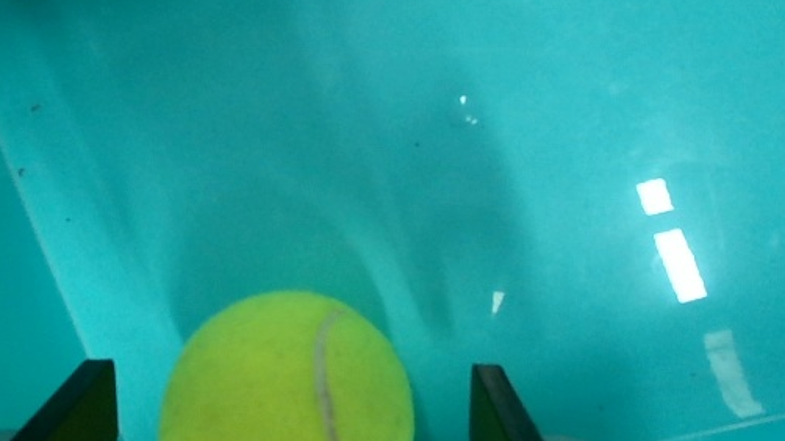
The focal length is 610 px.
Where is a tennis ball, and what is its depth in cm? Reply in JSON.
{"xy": [288, 413], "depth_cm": 13.8}
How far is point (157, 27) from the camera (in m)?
0.186
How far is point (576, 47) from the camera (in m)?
0.161
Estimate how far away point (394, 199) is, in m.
0.178
